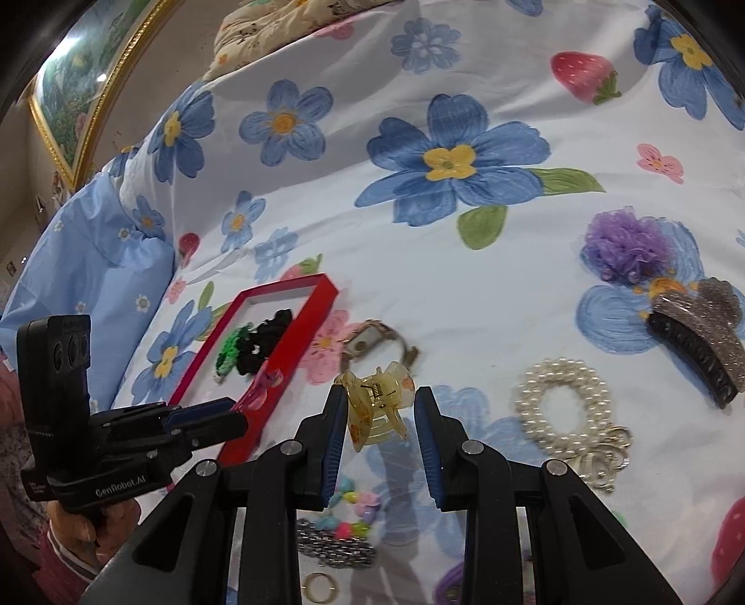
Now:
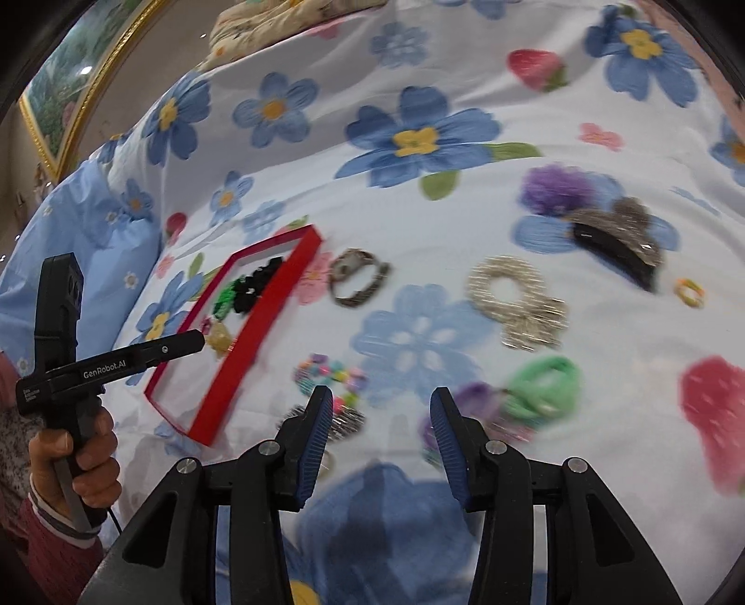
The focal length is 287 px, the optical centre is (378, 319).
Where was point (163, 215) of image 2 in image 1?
[175, 234]
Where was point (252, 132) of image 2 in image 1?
[262, 148]
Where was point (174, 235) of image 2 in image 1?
[187, 257]
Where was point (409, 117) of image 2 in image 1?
[441, 131]
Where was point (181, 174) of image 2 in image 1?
[190, 193]
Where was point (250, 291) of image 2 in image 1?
[256, 350]
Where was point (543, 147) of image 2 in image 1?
[601, 177]
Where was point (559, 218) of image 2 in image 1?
[630, 288]
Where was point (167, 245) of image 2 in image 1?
[180, 266]
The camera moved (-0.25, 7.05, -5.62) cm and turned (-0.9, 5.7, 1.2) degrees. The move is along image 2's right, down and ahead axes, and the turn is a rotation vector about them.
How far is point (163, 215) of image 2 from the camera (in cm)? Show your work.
In image 1: (175, 234)
Lens distortion: too large to triangulate
Depth by eye ≈ 61.7 cm
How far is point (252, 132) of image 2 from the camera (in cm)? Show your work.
In image 1: (262, 148)
Lens distortion: too large to triangulate
Depth by eye ≈ 45.6 cm
